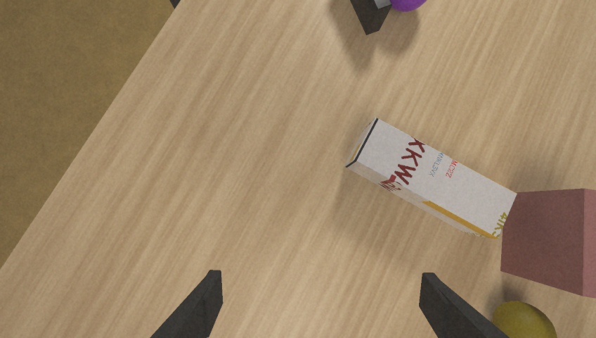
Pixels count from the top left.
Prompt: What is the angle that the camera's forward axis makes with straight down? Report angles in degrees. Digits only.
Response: 8

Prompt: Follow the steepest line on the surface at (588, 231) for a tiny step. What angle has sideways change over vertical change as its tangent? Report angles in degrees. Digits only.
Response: 89

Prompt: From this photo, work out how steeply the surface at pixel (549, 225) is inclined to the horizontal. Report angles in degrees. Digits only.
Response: 90

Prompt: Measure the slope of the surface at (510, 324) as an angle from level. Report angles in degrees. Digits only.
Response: 64

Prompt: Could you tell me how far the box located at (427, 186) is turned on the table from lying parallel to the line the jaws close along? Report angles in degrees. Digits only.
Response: 28

